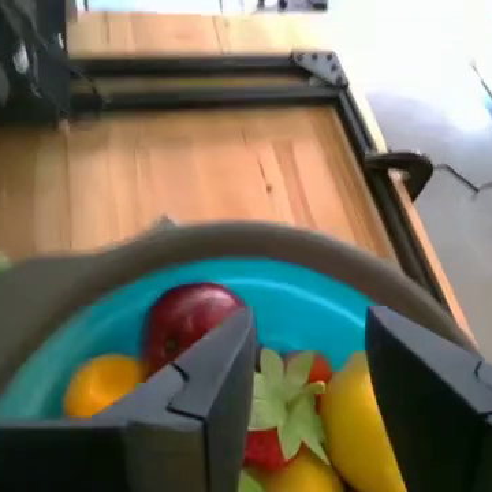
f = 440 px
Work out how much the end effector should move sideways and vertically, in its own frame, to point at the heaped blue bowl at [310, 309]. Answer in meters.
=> Move 0.005 meters right and 0.038 meters down.
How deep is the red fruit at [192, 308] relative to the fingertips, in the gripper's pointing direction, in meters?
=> Around 0.045 meters to go.
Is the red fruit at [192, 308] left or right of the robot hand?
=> Going by the photo, left.
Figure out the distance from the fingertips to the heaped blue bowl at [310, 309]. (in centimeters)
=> About 8.6 centimeters.
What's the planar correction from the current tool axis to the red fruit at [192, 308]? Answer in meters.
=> You'd move 0.041 meters left and 0.021 meters down.
